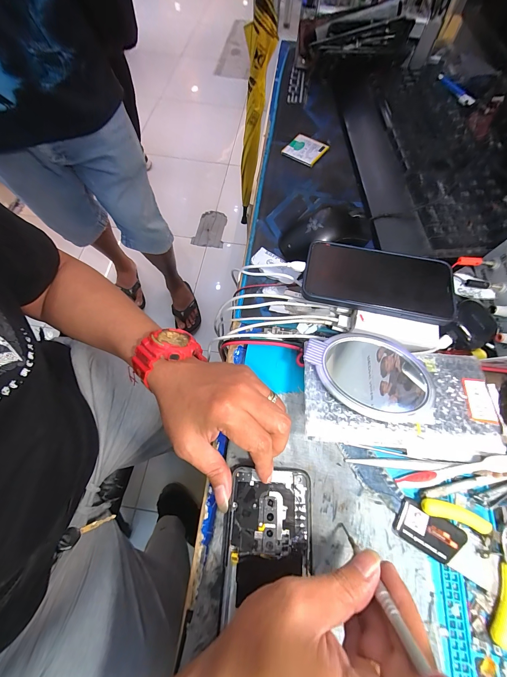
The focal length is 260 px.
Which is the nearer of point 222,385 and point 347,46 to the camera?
point 222,385

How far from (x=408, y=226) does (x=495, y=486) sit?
311 mm

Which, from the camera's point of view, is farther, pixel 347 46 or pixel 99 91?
pixel 99 91

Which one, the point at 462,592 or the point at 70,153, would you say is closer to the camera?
the point at 462,592

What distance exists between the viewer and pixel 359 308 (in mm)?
283

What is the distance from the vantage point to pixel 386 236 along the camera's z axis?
36.8 cm

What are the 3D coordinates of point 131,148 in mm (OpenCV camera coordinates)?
(-292, -454, 632)

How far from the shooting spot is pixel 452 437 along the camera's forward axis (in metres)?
0.24

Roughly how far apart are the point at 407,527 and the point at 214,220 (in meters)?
1.54

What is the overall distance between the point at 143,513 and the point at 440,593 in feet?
3.17

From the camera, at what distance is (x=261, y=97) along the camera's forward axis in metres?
0.86

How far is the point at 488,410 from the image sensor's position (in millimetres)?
245

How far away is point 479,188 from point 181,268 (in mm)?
1294

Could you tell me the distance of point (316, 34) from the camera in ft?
1.61

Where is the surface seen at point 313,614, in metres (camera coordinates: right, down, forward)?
(0.033, 0.155, 0.148)

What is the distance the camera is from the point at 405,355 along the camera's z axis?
0.26 metres

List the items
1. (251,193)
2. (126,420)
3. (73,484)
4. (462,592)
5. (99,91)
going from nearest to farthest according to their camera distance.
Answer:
(462,592), (73,484), (126,420), (99,91), (251,193)

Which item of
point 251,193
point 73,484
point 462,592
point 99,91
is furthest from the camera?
point 251,193

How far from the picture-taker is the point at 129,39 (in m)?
0.56

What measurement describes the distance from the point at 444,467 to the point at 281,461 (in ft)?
0.49

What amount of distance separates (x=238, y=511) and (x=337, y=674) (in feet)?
0.40

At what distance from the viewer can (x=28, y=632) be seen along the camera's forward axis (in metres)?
0.35

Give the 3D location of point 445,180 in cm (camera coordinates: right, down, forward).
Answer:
(28.6, -23.6, 39.3)
